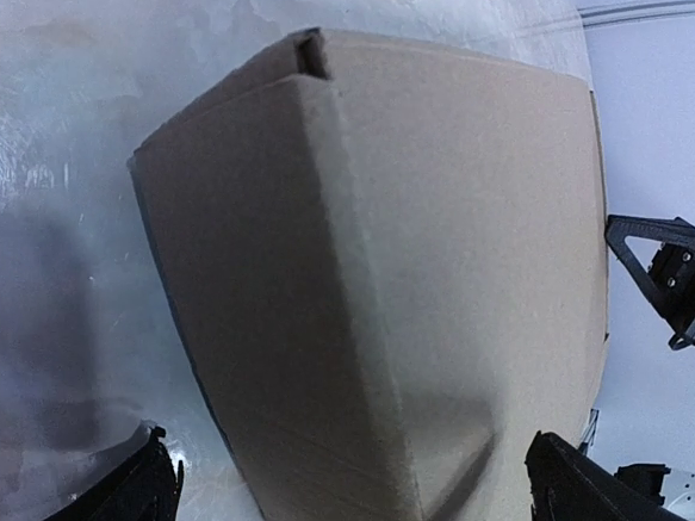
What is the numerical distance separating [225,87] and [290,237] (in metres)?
0.027

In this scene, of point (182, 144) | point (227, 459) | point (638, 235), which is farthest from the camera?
point (638, 235)

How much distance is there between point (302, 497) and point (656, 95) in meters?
0.798

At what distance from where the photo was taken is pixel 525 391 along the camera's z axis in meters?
0.114

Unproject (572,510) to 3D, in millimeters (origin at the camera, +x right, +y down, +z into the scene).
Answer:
(49, 54, 71)

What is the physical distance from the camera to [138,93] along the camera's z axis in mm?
94

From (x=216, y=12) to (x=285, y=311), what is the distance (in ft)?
0.316

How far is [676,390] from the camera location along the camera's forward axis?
546 mm

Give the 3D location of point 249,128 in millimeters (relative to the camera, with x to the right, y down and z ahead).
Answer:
(-15, -20, 60)

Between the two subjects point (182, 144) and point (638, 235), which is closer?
point (182, 144)

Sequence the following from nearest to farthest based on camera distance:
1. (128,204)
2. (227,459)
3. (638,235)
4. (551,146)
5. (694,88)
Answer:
(128,204) → (227,459) → (551,146) → (638,235) → (694,88)

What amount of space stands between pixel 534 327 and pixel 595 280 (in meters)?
0.122

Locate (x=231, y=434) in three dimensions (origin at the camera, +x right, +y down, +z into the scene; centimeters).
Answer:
(-3.2, 4.8, 10.6)

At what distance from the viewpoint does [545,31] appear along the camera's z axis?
0.364 metres

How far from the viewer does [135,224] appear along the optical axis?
0.314 ft

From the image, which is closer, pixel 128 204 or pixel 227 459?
pixel 128 204

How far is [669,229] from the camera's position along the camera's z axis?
23.2 cm

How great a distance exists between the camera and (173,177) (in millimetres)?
79

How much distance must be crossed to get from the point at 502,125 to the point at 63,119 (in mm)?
108

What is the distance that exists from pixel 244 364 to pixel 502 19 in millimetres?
312

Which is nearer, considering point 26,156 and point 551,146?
point 26,156

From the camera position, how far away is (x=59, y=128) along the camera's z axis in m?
0.079

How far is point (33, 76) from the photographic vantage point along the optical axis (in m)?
0.073
